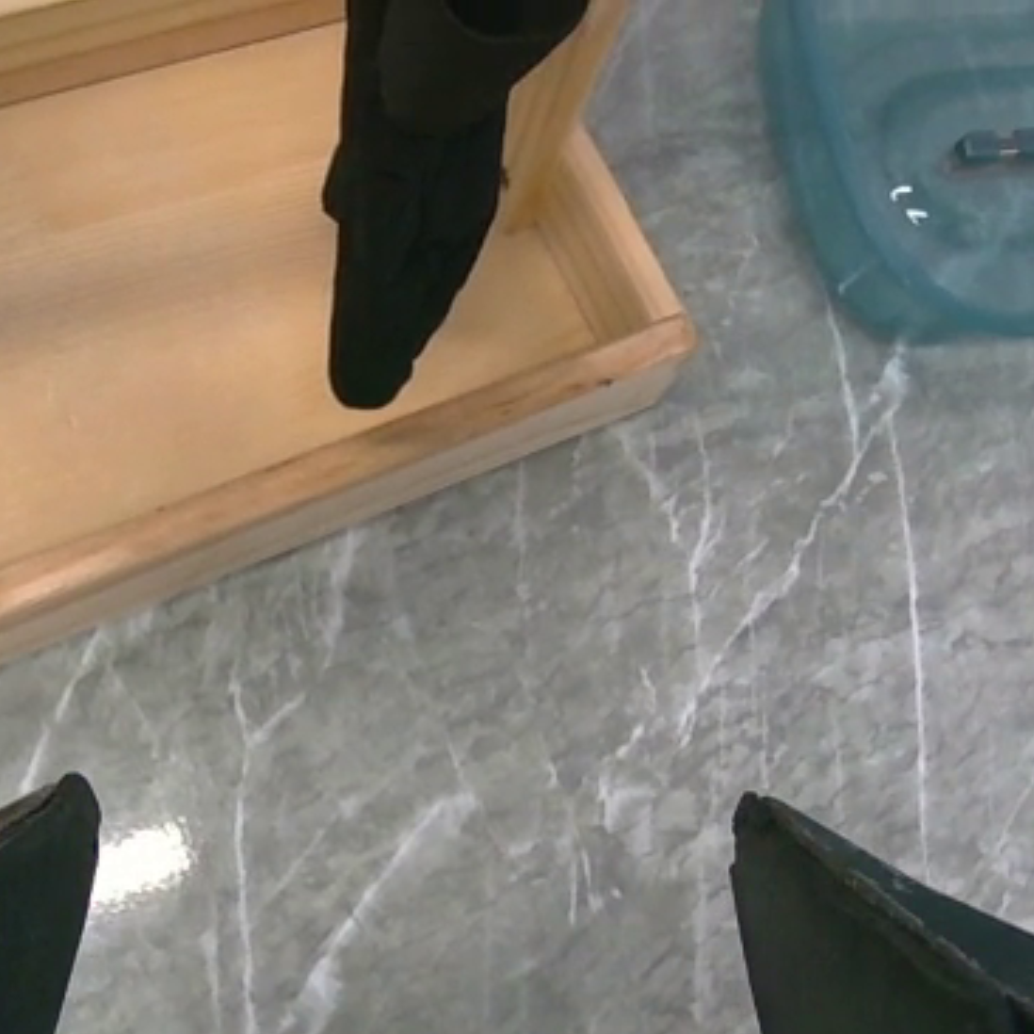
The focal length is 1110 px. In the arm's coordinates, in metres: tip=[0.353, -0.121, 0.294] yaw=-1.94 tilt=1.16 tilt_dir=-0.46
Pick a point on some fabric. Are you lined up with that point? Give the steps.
Fabric: at (433, 69)
Spot straight below the gripper: (289, 925)
Error right in the picture ≈ 0.002 m
Error up in the picture ≈ 0.133 m
Picture right, in the arm's axes = (cos(yaw), sin(yaw)) = (cos(-1.94), sin(-1.94)) = (-0.361, -0.933)
Picture up, in the arm's axes = (-sin(yaw), cos(yaw)) = (0.933, -0.361)
Move = error right · picture right + error up · picture up = 0.002 · (-0.361, -0.933) + 0.133 · (0.933, -0.361) = (0.123, -0.050) m
Target = tip + move = (0.353, -0.121) + (0.123, -0.050) = (0.476, -0.171) m
Distance to move = √(0.123² + (-0.050)²) = 0.133 m
Lined up (within 0.02 m)? 0.133 ≥ 0.02, so no
